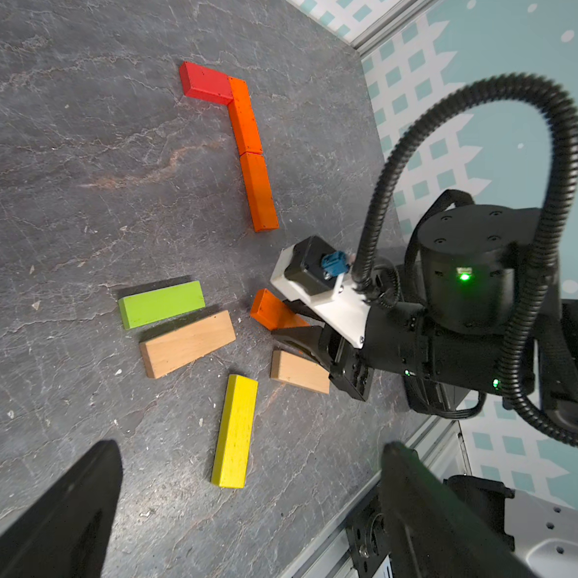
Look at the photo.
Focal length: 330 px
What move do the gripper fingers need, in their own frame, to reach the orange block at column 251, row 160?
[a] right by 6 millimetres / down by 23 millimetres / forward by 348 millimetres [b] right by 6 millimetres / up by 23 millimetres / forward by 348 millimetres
b
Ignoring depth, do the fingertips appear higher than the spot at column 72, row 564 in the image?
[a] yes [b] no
a
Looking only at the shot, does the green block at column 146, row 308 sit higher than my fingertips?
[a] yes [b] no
a
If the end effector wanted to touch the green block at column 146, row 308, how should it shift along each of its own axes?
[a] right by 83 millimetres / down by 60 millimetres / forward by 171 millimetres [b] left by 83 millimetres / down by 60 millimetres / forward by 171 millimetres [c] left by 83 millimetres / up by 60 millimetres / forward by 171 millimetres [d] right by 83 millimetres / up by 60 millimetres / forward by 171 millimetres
b
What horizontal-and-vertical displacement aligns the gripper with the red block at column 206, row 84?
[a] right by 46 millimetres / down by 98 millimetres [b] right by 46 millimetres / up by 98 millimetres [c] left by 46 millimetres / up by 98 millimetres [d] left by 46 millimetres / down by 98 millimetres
c
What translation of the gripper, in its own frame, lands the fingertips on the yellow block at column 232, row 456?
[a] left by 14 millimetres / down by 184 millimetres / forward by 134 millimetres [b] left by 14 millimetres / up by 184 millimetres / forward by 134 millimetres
a
